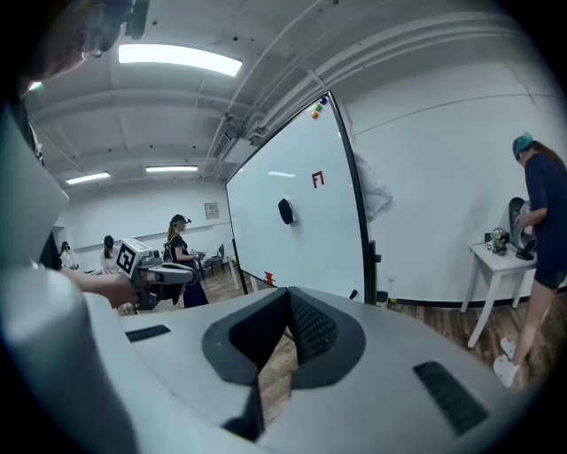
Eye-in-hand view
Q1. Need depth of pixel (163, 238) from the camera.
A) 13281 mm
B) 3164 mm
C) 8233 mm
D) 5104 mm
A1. B

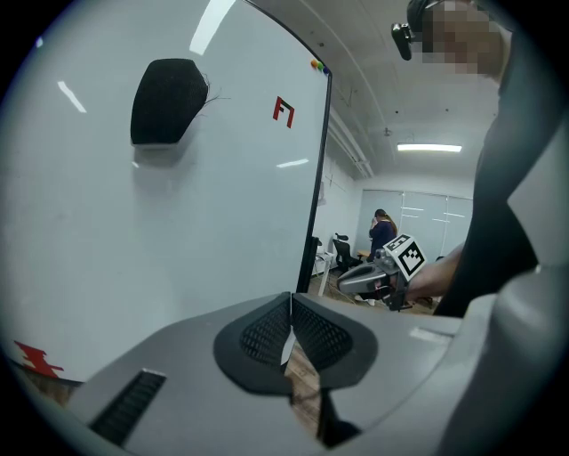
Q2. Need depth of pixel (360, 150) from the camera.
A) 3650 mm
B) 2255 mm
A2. B

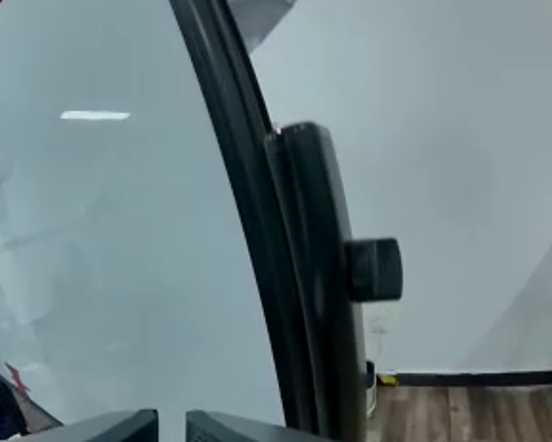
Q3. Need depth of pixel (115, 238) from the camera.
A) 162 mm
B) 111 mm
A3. A

